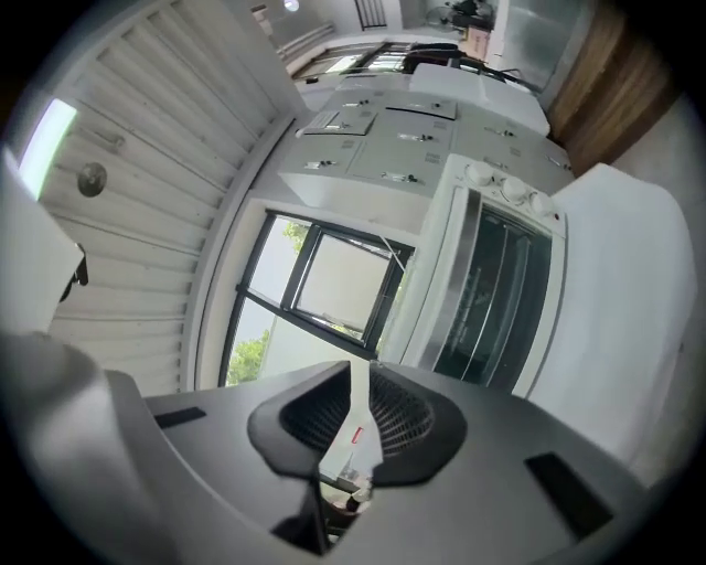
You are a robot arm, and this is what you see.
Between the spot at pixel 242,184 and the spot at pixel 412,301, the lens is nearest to the spot at pixel 412,301.
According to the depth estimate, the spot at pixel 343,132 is 2.5 ft from the camera.
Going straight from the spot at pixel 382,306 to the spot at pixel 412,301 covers 3.7 ft.
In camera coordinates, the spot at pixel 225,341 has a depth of 5.3 ft.
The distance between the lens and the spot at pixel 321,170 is 2.5 ft.
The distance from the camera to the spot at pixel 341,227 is 4.7 ft.
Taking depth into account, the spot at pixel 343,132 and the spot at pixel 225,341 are 7.6 ft apart.
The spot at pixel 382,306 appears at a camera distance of 4.3 ft.
